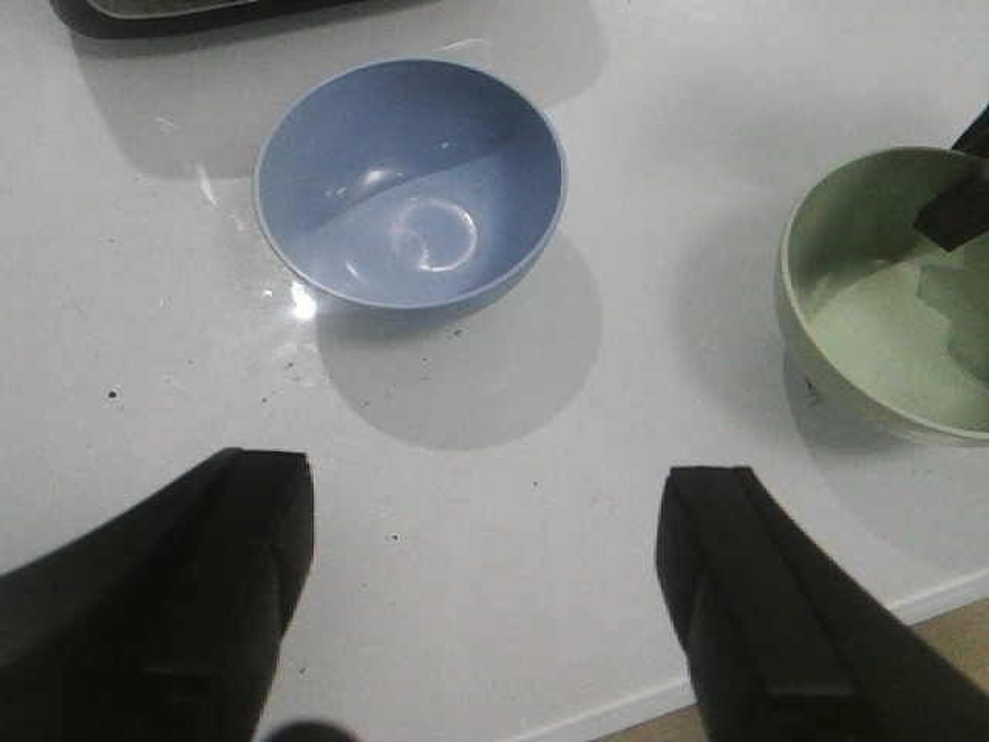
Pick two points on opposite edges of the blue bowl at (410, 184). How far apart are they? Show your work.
Physical span ~ 13.2 cm
Edges: (255, 183), (564, 183)
Span in pixels = 564 - 255 = 309 px
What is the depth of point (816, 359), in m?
0.29
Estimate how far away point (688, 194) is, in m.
0.39
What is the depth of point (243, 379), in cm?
34.6
